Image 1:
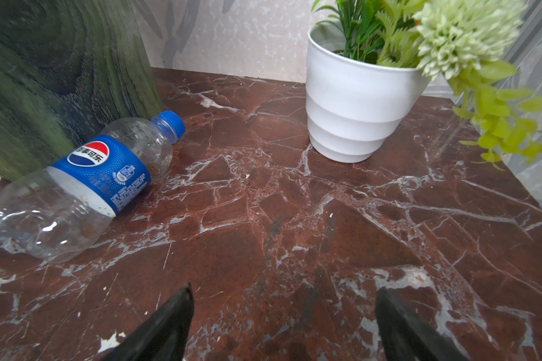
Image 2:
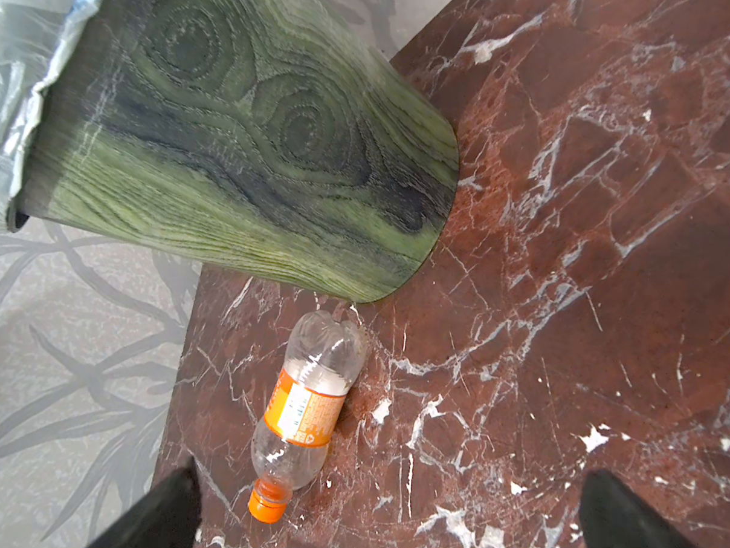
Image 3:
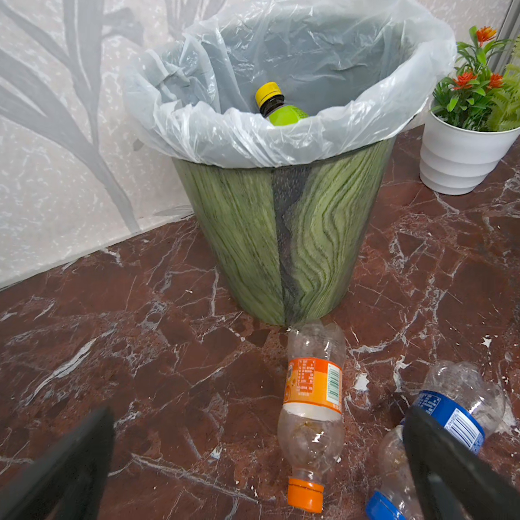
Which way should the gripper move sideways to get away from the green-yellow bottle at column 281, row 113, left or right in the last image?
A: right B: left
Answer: B
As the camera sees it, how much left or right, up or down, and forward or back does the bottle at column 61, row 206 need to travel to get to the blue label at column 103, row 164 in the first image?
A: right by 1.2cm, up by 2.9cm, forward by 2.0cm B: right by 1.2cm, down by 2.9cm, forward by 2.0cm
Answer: A
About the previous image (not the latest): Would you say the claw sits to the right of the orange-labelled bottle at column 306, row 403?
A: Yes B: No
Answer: A
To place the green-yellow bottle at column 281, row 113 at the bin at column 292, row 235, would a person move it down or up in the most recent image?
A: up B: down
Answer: B
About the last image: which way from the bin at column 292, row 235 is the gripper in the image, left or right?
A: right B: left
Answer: B
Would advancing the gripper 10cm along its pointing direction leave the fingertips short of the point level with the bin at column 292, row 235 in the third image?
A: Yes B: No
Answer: A
